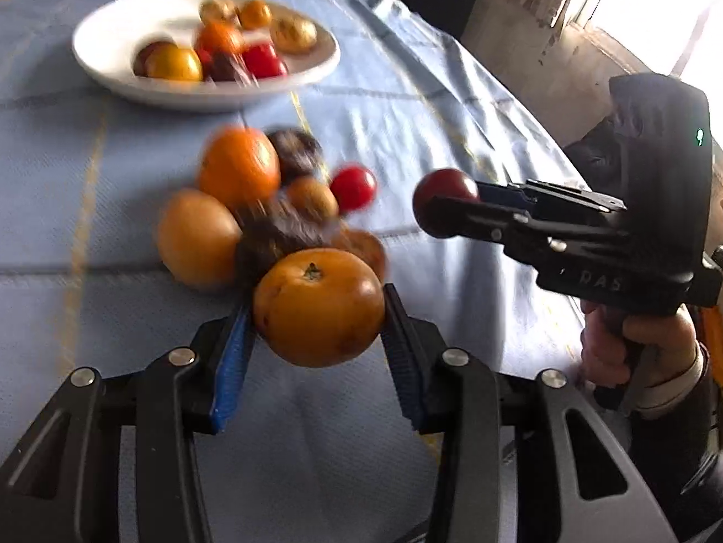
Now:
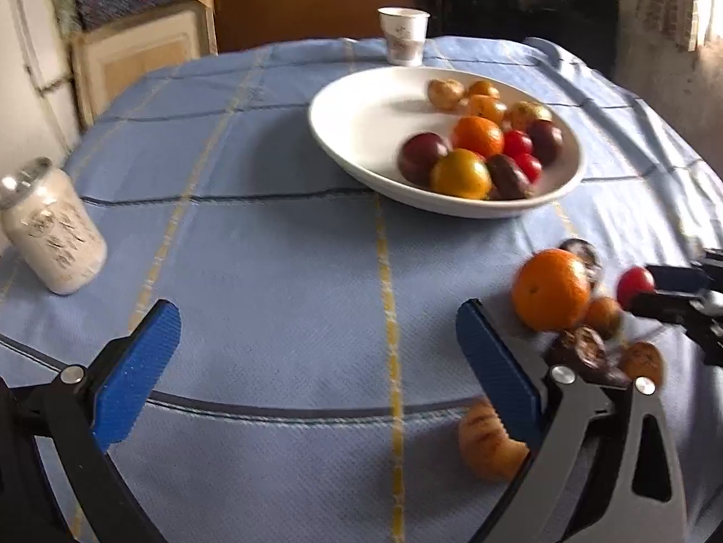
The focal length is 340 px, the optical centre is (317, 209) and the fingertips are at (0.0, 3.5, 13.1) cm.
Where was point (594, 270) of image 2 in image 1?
[310, 159]
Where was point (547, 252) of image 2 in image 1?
[226, 130]
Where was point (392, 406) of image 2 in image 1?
[72, 264]
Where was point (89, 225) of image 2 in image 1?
out of view
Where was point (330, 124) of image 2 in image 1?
[95, 36]
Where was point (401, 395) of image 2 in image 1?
[83, 255]
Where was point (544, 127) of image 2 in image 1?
[295, 35]
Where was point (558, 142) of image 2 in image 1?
[305, 49]
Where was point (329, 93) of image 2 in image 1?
[106, 11]
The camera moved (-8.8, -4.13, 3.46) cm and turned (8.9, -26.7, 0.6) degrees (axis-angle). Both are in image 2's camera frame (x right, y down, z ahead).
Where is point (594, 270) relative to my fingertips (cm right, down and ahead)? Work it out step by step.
In image 1: (310, 159)
Lens distortion: too large to triangulate
Depth: about 16.4 cm
Right of the camera: about 18.0 cm
Down from the camera: about 3.9 cm
Offset = (right, down, depth) - fingertips = (18.0, 3.9, 16.4) - (0.0, 3.5, 13.1) = (18.0, 0.4, 3.3) cm
Between the fingers? no
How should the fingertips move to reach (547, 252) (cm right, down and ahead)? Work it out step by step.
In image 1: (226, 130)
Lens distortion: too large to triangulate
Depth: about 15.6 cm
Right of the camera: about 12.7 cm
Down from the camera: about 2.3 cm
Offset = (right, down, depth) - fingertips = (12.7, 2.3, 15.6) - (0.0, 3.5, 13.1) = (12.7, -1.2, 2.5) cm
Between the fingers? no
